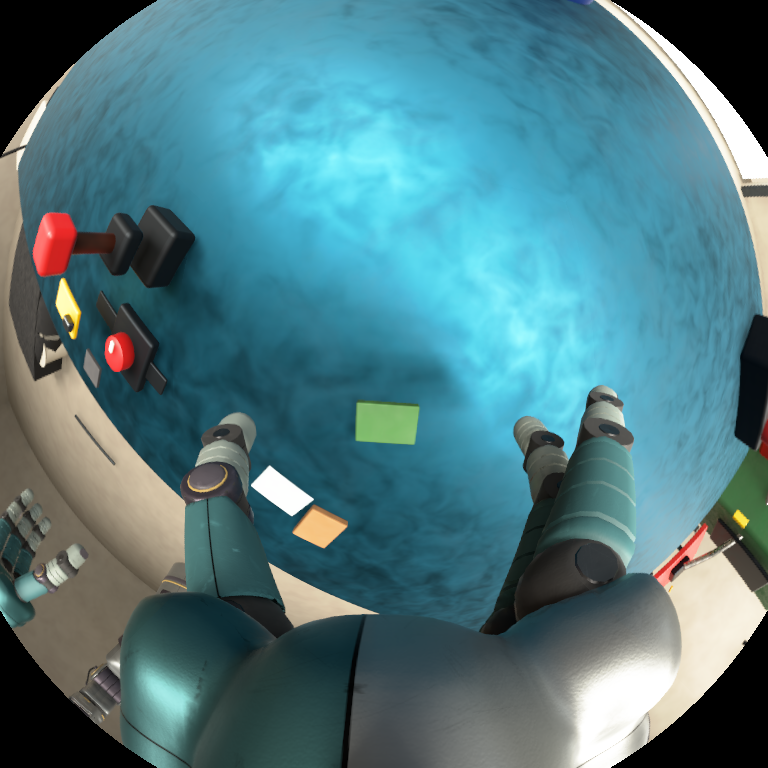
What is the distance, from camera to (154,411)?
0.32m

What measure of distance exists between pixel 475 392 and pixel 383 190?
9.57 inches

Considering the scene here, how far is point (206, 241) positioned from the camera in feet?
0.78

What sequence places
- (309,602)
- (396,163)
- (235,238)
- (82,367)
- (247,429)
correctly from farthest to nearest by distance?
(309,602), (82,367), (235,238), (396,163), (247,429)

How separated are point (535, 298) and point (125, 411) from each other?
25.50 inches

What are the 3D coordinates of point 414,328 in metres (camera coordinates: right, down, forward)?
(0.032, -0.058, 0.273)

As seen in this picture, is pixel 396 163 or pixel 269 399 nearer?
pixel 396 163

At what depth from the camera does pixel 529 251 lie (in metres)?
0.24

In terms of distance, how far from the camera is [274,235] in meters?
0.24

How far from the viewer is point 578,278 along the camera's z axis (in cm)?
24.6

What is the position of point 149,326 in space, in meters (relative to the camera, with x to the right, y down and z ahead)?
(-0.330, -0.081, 0.270)

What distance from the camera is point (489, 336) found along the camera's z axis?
0.900ft

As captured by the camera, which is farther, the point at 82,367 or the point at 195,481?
the point at 82,367

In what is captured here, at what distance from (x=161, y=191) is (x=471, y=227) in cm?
40.6

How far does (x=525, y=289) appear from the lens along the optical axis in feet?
0.84

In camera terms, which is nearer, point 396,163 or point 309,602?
point 396,163

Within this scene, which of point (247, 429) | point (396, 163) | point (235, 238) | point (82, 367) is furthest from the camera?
point (82, 367)

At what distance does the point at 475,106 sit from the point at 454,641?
1.328ft

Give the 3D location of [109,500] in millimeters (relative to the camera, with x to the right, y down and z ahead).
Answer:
(-3180, 1350, 1716)

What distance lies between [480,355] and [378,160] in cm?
24.1

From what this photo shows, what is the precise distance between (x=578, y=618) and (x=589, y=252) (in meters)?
0.36

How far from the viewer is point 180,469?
0.35m

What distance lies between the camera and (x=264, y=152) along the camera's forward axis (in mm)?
203
